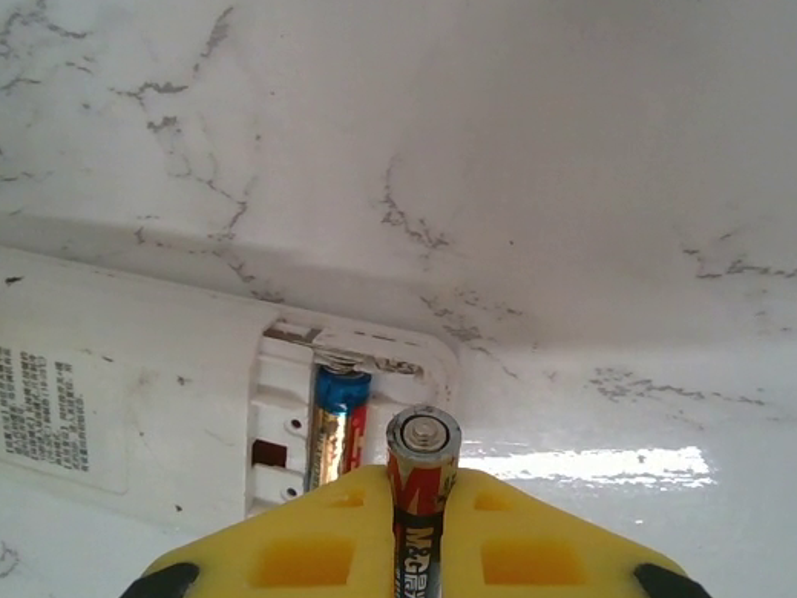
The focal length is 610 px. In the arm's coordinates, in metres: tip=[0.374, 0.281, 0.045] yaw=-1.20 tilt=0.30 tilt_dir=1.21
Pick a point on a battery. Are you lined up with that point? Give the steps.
Battery: at (342, 391)
Going straight down, the gripper lands at: (452, 414)
Offset right in the picture ≈ -0.019 m
Offset up in the picture ≈ 0.009 m
Picture right, in the arm's axes = (cos(yaw), sin(yaw)) = (cos(-1.20), sin(-1.20)) = (0.362, -0.932)
Picture up, in the arm's axes = (-sin(yaw), cos(yaw)) = (0.932, 0.362)
Move = offset right × picture right + offset up × picture up = -0.019 × (0.362, -0.932) + 0.009 × (0.932, 0.362) = (0.002, 0.021) m
Target = tip + move = (0.374, 0.281) + (0.002, 0.021) = (0.376, 0.302) m
Length of the move = √(0.002² + 0.021²) = 0.021 m
Lined up (within 0.02 m)? 0.021 ≥ 0.02, so no
